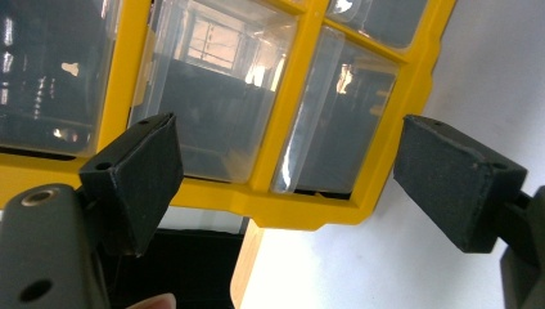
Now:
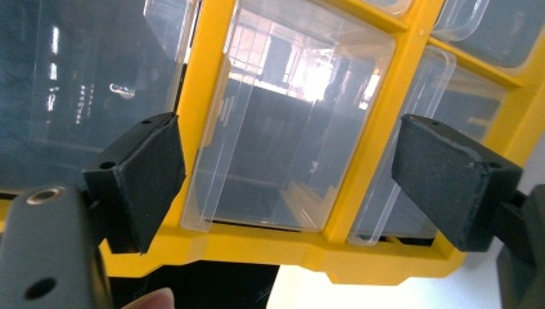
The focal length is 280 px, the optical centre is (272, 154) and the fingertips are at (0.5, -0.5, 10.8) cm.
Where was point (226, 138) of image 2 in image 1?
[152, 94]
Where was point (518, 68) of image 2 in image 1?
[406, 48]
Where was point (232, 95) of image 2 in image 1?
[154, 60]
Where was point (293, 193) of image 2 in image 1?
[232, 158]
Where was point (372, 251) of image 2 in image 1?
[290, 199]
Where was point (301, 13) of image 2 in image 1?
[225, 0]
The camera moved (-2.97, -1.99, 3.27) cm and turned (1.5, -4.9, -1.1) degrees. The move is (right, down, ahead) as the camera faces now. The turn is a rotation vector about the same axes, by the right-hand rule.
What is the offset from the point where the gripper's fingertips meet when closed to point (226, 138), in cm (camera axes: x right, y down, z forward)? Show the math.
Same point in image 1: (152, 94)
Lens distortion: small
With the camera's turn undone = (152, 94) rotated by (-1.5, 4.9, 1.1) degrees = (181, 101)
Parallax in x = 181 - 226 = -45 px
Pixels from centre = 181 - 272 = -91 px
Depth = (focal length * move right - pixels from centre * move ahead) / parallax = (280 * (-2.97) - (-91) * 3.27) / (-45) = (-831.6 - (-297.57)) / (-45) = -534.03 / (-45) = 11.9 cm
Right of the camera = (x - centre x) * depth / focal length = (226 - 272) * 11.9 / 280 = -2.0 cm
Down from the camera = (y - centre y) * depth / focal length = (138 - 154) * 11.9 / 280 = -0.7 cm
Offset = (right, down, depth) - fingertips = (-2.0, -0.7, 11.9) - (0.5, -0.5, 10.8) = (-2.5, -0.2, 1.1) cm
Between the fingers? maybe
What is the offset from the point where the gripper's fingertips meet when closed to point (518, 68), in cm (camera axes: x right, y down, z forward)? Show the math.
Same point in image 1: (406, 48)
Lens distortion: small
With the camera's turn undone = (406, 48) rotated by (-1.5, 4.9, 1.1) degrees = (437, 55)
Parallax in x = 437 - 518 = -81 px
Pixels from centre = 437 - 272 = 165 px
Depth = (focal length * move right - pixels from centre * move ahead) / parallax = (280 * (-2.97) - 165 * 3.27) / (-81) = (-831.6 - 539.55) / (-81) = -1371.15 / (-81) = 16.9 cm
Right of the camera ≈ 15.0 cm
Down from the camera ≈ -5.2 cm
Offset = (right, down, depth) - fingertips = (15.0, -5.2, 16.9) - (0.5, -0.5, 10.8) = (14.5, -4.7, 6.1) cm
Between the fingers? no
